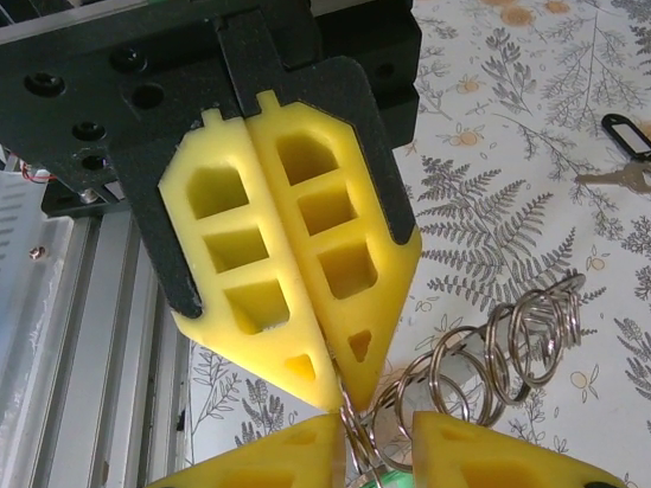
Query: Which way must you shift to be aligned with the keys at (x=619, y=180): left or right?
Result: For the keys at (x=619, y=180), it's right.
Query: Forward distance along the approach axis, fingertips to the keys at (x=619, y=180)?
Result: Approximately 22.5cm.
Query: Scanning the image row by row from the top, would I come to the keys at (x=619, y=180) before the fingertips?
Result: Yes.
